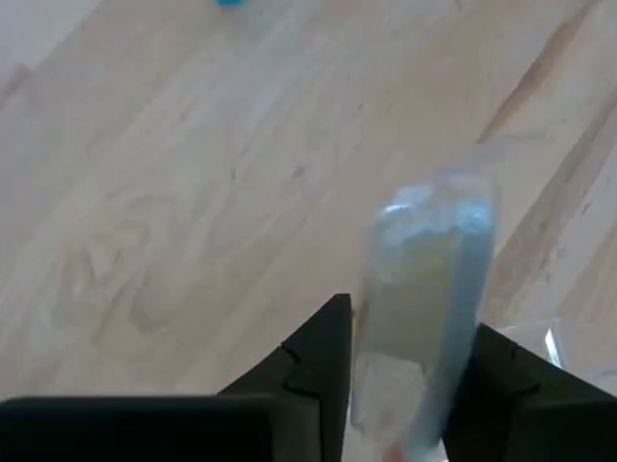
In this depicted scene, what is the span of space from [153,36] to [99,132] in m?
0.054

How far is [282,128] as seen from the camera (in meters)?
0.213

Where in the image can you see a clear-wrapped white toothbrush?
(428, 262)

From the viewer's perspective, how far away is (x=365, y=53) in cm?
21.8

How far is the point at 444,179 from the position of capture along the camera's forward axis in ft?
0.715

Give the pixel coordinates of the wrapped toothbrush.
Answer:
(415, 345)

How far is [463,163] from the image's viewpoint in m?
0.219

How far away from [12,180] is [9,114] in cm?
3.1

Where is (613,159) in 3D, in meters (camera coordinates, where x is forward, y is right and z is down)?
(0.225, 0.177, -0.041)

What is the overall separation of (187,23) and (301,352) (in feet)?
0.643

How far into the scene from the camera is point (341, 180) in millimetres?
214

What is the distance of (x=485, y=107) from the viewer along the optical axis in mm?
221

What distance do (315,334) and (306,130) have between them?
152 mm

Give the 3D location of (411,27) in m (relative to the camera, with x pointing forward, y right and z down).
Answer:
(0.220, 0.056, -0.110)

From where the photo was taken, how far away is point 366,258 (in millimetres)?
214

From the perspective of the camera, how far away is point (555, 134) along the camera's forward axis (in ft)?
0.734

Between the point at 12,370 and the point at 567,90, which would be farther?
the point at 567,90

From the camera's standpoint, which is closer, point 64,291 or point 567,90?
point 64,291
